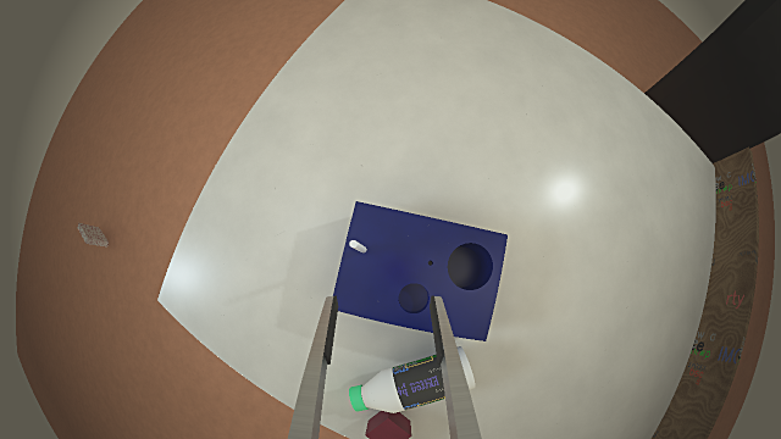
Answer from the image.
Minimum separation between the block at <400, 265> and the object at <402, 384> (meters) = 0.016
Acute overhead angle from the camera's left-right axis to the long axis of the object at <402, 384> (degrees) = 17
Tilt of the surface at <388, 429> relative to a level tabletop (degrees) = 1
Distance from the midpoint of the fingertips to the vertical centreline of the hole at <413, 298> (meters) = 0.024
